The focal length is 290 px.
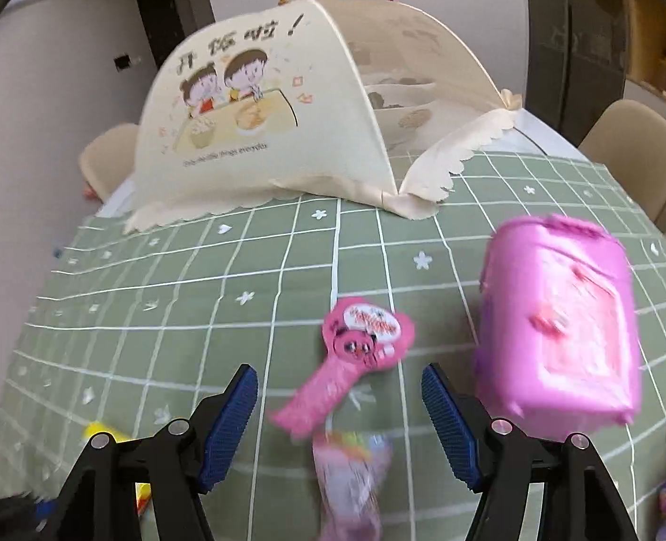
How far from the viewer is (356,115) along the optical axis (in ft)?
0.780

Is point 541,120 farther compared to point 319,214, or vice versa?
point 541,120

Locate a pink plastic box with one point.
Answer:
(561, 327)

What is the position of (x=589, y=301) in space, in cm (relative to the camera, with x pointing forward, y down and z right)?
(8.1, 0.9, 10.1)

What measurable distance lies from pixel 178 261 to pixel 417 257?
0.219 metres

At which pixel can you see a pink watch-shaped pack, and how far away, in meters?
[363,346], 0.149 meters

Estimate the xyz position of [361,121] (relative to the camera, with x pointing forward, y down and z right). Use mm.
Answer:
(238, -135, 24)

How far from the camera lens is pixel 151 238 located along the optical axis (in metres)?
0.299

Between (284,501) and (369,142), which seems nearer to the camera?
(284,501)

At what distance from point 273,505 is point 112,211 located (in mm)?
522

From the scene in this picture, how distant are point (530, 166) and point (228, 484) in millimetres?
430

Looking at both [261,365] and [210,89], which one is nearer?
[261,365]

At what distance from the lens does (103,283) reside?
26.4 centimetres

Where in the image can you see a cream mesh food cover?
(263,109)

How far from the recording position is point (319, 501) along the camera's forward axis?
11.2 centimetres

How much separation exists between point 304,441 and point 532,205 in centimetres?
28.5

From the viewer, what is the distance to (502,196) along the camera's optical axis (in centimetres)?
25.0

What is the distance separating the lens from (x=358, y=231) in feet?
0.787

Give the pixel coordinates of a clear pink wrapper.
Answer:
(348, 488)

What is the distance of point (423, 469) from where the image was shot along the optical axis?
0.379 feet

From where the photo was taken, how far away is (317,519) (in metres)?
0.105
